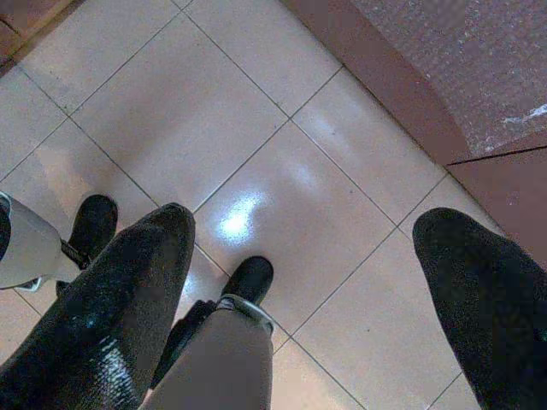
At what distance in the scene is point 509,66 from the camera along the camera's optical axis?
335 millimetres

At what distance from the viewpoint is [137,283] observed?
64mm

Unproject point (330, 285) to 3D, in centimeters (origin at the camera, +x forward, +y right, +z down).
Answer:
(66.1, 10.6, 16.8)

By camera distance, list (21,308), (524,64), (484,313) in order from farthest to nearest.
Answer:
1. (21,308)
2. (524,64)
3. (484,313)

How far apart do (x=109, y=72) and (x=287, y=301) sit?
1.828 feet

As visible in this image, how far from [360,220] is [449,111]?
0.274 m

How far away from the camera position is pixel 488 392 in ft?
0.224

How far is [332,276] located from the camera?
66.1 cm

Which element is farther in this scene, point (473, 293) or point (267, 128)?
point (267, 128)

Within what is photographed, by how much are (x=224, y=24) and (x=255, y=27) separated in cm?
6.1

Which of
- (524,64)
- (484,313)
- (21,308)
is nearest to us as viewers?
(484,313)

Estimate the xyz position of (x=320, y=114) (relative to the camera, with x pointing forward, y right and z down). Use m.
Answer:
(0.663, 0.088, -0.162)

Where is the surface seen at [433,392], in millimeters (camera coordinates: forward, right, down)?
(661, 308, 379)

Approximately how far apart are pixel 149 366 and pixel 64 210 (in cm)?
67.8

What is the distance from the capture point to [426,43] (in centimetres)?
40.0

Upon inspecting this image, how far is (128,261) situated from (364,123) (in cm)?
65.3

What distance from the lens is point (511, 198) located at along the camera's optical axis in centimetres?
54.8

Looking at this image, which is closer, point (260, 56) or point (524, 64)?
point (524, 64)

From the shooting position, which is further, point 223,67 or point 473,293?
point 223,67

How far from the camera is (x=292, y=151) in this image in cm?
65.8

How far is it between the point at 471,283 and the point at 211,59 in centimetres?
66.8

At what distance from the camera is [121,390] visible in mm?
61

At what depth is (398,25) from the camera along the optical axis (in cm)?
41.3
